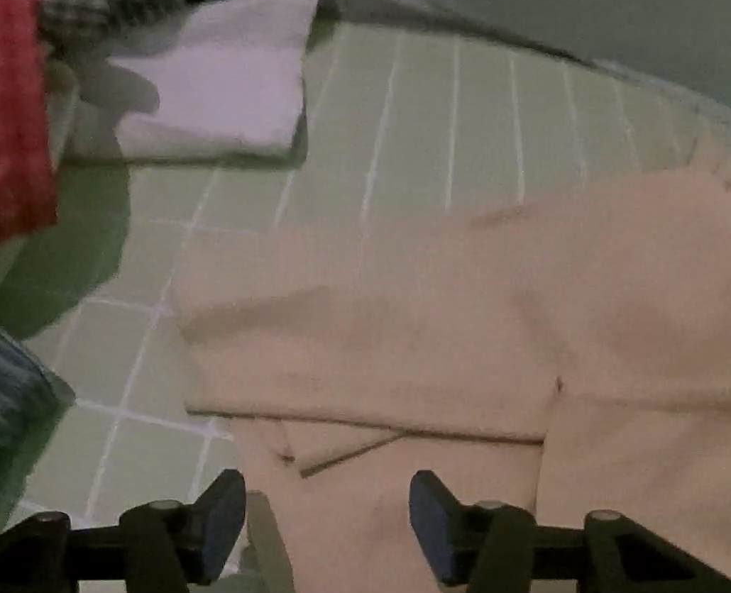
pixel (259,364) or pixel (402,543) in front - Pixel (402,543).
depth order pixel (238,566) vs pixel (118,306) - farther - Pixel (118,306).
direct distance pixel (238,566)–pixel (183,10) - 12.2 inches.
distance camera to pixel (106,457) - 7.0 inches.
